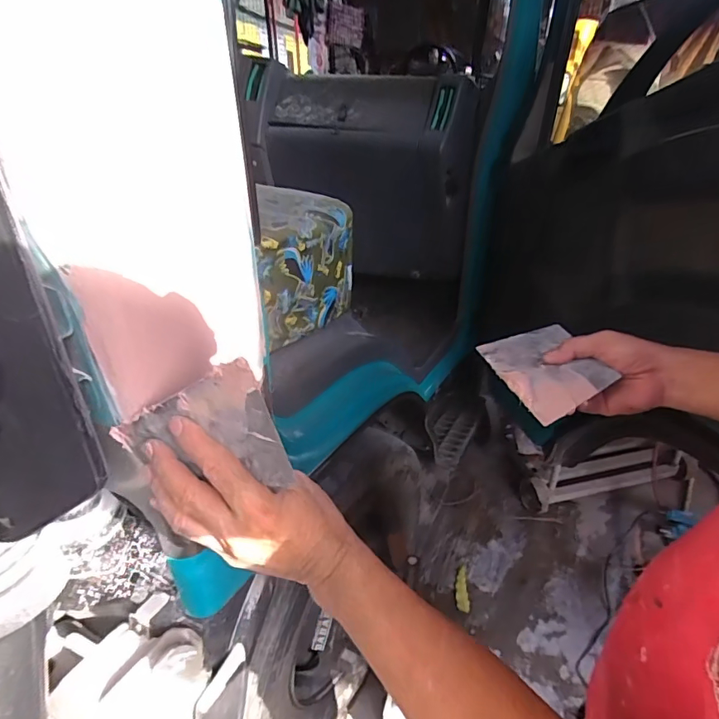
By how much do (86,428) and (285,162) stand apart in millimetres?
1275

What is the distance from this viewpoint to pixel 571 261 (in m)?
1.04

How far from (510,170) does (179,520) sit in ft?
4.19

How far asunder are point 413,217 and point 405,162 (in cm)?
15.7

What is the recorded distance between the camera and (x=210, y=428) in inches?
13.91

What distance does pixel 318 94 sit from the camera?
1.56 meters

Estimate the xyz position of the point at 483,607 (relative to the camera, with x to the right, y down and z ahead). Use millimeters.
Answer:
(419, 828, 1497)

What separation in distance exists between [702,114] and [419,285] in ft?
2.95

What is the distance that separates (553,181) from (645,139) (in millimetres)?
316

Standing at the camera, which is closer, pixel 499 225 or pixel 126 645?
pixel 126 645

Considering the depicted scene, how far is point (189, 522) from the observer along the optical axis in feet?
1.16

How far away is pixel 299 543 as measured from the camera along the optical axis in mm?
345

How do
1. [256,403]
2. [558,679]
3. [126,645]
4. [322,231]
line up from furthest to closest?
[558,679] > [322,231] > [126,645] > [256,403]

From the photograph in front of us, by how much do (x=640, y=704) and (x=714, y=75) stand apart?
2.873 ft

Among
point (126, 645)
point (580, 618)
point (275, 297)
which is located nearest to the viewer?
point (126, 645)

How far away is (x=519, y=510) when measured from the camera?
1847 millimetres

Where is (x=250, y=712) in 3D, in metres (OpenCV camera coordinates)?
(-0.185, 0.613, 0.807)

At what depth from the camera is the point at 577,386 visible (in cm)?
45.9

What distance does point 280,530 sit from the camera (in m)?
0.34

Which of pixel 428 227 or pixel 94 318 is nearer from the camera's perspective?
pixel 94 318

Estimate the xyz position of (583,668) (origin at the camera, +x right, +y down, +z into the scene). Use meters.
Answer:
(0.657, 0.903, 1.274)

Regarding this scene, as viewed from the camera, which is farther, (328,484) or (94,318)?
(328,484)

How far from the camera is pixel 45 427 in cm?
32.0
